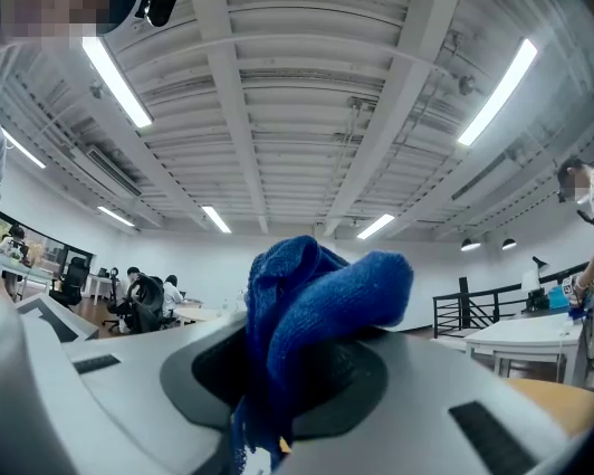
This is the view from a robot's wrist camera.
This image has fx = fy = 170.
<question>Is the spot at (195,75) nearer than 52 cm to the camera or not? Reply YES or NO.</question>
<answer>NO</answer>
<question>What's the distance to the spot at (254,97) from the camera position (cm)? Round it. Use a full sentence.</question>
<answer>In camera coordinates, the spot at (254,97) has a depth of 137 cm.</answer>
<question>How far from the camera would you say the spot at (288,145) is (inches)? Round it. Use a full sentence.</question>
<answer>The spot at (288,145) lies at roughly 80 in from the camera.</answer>
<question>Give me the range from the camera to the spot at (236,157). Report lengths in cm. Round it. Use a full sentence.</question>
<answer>From the lens, the spot at (236,157) is about 222 cm away.</answer>
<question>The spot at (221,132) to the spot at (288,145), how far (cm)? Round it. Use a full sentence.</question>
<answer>A straight line from the spot at (221,132) to the spot at (288,145) would be 90 cm long.</answer>
